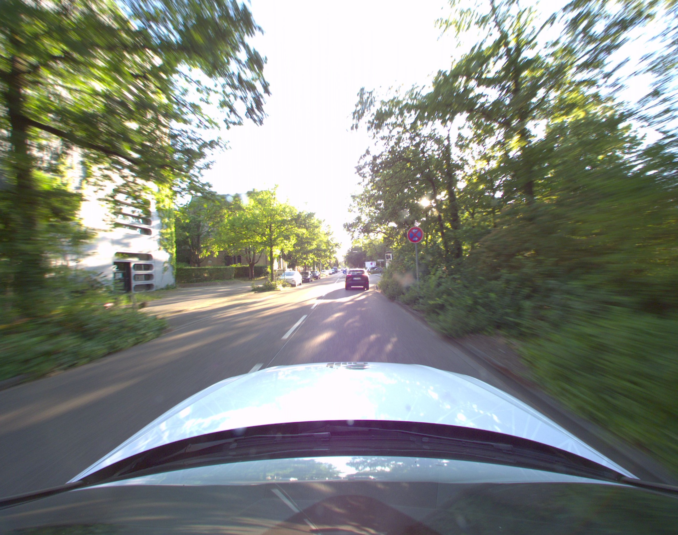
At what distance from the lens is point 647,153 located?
2755 millimetres

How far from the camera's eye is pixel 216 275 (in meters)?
30.7

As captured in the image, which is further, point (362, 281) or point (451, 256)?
point (362, 281)

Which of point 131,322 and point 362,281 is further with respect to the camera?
point 362,281

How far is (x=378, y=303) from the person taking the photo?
1089cm

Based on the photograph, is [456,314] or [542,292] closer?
[542,292]

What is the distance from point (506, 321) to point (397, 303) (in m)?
5.95

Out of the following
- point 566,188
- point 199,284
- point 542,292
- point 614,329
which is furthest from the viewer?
point 199,284

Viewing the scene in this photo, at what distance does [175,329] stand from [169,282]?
1744 centimetres

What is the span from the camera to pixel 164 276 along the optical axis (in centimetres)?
2096

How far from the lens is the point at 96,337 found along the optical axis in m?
5.21

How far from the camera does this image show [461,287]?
726cm

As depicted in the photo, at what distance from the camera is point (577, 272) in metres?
4.12

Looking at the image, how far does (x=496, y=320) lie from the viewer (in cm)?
517

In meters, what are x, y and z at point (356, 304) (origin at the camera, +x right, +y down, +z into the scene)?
(0.56, 1.61, 10.79)

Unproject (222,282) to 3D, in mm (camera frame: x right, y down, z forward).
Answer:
(-14466, 1919, 30251)

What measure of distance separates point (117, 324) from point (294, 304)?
6.25 meters

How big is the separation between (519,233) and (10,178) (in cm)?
954

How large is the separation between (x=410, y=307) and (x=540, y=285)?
5048 mm

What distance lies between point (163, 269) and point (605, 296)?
25359 millimetres

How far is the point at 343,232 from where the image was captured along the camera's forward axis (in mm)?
35242

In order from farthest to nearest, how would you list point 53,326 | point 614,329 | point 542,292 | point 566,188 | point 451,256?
point 451,256, point 566,188, point 53,326, point 542,292, point 614,329

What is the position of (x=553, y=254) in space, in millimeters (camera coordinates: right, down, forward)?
(3606, -194, 4359)
